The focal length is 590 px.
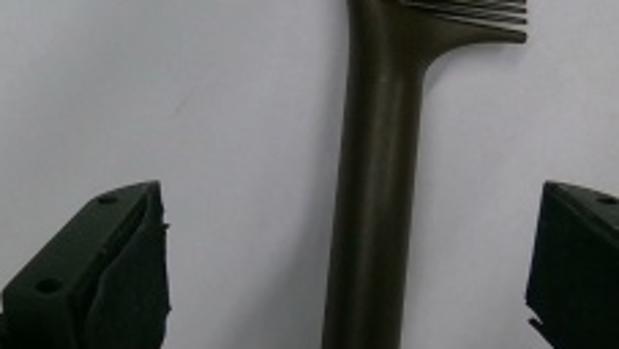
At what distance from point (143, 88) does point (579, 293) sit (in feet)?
0.37

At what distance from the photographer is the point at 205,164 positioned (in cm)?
15.2

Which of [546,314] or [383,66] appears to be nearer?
[546,314]

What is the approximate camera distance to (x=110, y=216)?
3.50 inches

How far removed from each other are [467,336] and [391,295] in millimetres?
32

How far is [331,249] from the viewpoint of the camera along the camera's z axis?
140mm

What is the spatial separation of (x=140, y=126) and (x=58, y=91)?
0.02 meters

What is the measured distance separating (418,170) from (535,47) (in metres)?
0.05

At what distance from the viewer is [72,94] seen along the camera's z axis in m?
0.15

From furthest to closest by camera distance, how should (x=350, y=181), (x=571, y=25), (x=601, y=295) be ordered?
1. (x=571, y=25)
2. (x=350, y=181)
3. (x=601, y=295)

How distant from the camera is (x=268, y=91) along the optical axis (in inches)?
6.09

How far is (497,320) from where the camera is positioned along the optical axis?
15.3 centimetres

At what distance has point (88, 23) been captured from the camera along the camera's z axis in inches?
6.04

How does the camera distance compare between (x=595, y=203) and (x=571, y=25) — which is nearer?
(x=595, y=203)

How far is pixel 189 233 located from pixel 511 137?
88 millimetres

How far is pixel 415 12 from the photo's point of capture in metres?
0.15

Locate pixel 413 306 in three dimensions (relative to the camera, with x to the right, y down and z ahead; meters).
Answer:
(0.027, 0.035, 0.152)

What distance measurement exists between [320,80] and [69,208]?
7.2 cm

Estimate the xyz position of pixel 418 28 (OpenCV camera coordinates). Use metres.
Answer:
(0.026, -0.035, 0.146)

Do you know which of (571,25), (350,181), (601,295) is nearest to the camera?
(601,295)

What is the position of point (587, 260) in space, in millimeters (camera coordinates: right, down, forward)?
(42, 13, 87)

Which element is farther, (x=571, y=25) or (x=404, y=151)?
(x=571, y=25)

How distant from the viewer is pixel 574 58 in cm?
16.0
